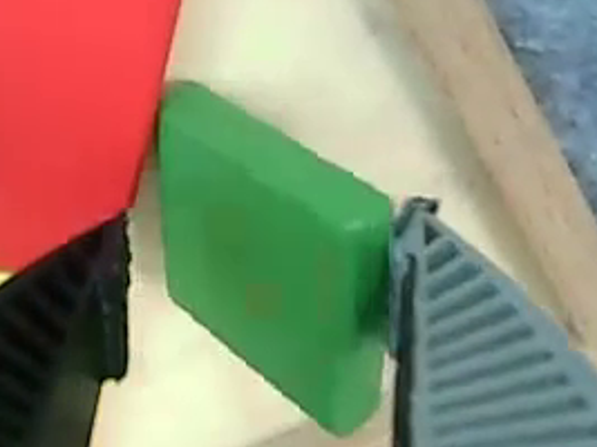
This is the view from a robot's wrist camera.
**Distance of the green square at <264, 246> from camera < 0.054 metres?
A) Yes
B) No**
B

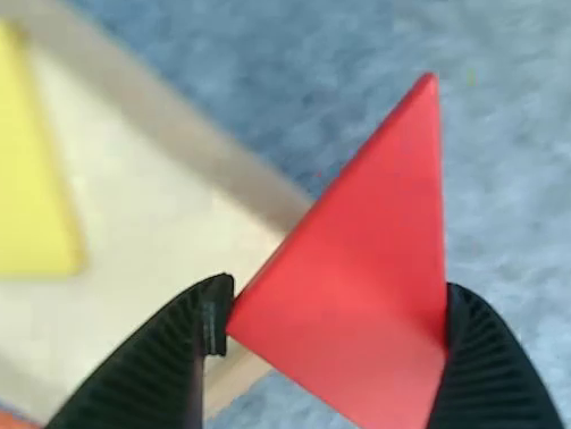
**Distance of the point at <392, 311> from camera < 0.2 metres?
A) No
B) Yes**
B

